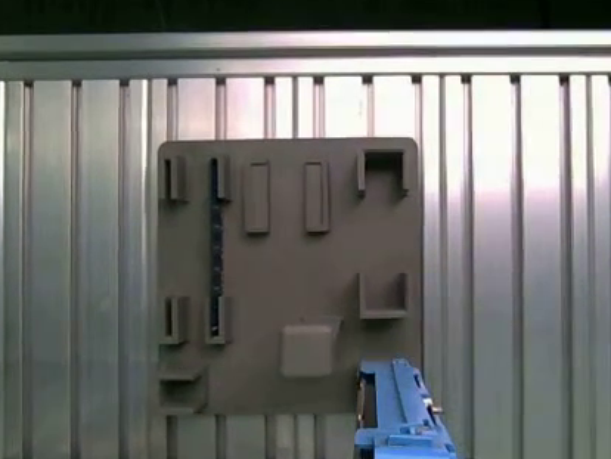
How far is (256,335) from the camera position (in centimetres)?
46.0

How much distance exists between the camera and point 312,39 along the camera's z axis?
1.567 feet

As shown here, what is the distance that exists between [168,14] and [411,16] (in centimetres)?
53.0

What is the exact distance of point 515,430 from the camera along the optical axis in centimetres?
44.3

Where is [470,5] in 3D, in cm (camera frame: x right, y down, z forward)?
(35.9, -48.8, 125.6)

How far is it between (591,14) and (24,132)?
1.183 metres

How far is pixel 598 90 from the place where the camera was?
453mm

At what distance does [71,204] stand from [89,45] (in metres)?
0.130

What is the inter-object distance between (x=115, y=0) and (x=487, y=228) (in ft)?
3.833

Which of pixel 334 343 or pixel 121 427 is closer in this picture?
pixel 334 343

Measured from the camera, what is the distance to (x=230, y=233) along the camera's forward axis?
46.5 cm

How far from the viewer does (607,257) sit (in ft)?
1.456

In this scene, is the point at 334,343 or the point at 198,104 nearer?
the point at 334,343

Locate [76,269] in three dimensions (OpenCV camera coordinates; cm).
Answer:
(-18.4, 3.3, 49.0)

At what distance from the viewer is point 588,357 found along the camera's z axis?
0.440 meters

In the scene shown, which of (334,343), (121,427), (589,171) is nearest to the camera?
(334,343)

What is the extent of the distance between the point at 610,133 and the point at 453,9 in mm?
906

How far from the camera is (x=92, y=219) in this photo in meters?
0.491

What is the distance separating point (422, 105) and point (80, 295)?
12.44 inches

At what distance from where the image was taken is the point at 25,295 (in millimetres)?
493

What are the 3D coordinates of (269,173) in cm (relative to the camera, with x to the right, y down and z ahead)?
(-2.7, -4.3, 46.3)

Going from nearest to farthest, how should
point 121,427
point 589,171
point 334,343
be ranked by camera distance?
point 334,343 → point 589,171 → point 121,427

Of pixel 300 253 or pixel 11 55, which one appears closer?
pixel 300 253
